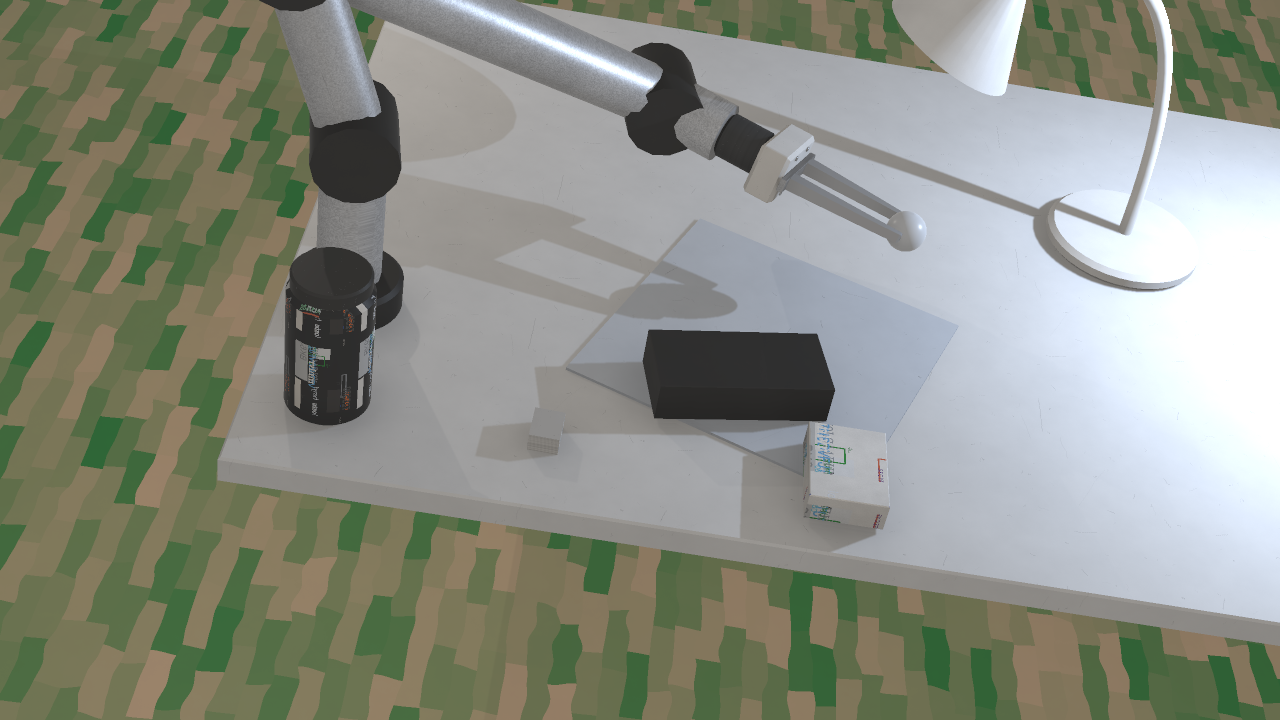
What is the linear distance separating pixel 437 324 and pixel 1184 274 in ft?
2.516

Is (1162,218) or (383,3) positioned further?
(1162,218)

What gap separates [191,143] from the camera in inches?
109.99

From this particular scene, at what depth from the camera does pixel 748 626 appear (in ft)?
7.173

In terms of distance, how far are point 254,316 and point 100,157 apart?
0.452 metres

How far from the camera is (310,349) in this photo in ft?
4.576

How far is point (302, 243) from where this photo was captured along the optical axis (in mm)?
1634

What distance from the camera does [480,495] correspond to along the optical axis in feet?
4.654

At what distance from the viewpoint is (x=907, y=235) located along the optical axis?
1.595m

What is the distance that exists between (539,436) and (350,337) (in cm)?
18.0

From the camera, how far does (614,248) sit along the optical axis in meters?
1.698

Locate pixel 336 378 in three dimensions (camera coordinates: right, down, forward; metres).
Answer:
(-0.245, 0.015, 1.415)

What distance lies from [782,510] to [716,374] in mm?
136

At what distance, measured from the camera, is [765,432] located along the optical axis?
152.2 cm

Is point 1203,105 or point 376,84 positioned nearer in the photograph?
point 376,84

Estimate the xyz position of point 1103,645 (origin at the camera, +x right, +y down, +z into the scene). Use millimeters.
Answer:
(596, 367, 2249)

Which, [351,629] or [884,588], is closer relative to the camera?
[351,629]
